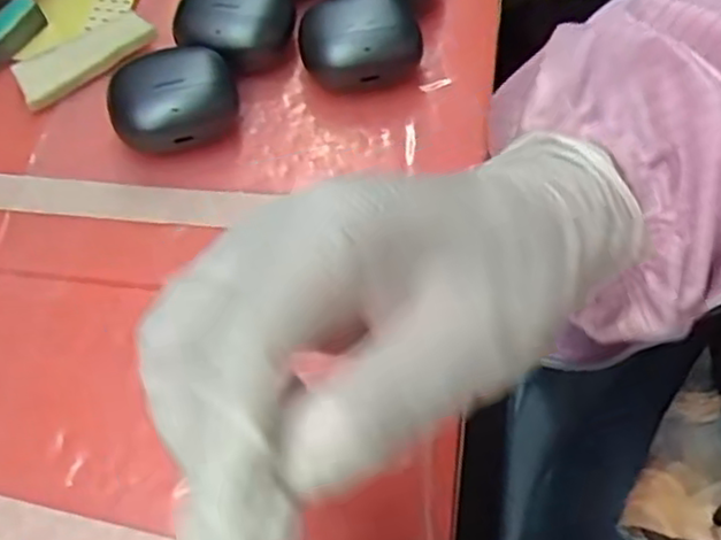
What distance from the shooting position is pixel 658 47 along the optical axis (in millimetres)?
239

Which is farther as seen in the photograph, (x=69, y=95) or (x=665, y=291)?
(x=69, y=95)

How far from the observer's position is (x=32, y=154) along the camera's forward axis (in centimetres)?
35.7

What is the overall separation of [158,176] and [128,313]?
0.07 metres

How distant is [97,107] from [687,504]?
0.29 m

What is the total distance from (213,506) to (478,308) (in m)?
0.07

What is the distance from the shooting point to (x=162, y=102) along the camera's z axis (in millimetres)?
332

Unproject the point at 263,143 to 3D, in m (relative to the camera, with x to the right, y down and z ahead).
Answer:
(-0.044, -0.058, 0.358)

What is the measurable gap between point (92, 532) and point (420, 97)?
237mm

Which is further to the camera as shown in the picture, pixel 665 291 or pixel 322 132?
pixel 322 132

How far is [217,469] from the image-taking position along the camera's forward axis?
0.14m

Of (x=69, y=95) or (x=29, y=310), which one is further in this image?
(x=69, y=95)

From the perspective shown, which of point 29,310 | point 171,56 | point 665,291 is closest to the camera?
point 665,291

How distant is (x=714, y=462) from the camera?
0.838 feet

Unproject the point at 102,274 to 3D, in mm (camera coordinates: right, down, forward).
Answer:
(-106, 2, 320)

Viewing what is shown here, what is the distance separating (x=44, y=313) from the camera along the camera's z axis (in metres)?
0.31

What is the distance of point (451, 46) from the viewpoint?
1.298 ft

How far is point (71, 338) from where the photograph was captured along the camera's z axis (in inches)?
11.95

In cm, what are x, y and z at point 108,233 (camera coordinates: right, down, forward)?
(-10.7, -1.5, 33.1)

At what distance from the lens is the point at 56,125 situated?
1.191 ft

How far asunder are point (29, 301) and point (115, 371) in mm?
50

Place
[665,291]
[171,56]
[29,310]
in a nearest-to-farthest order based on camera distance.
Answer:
[665,291] → [29,310] → [171,56]

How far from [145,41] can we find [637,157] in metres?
0.25
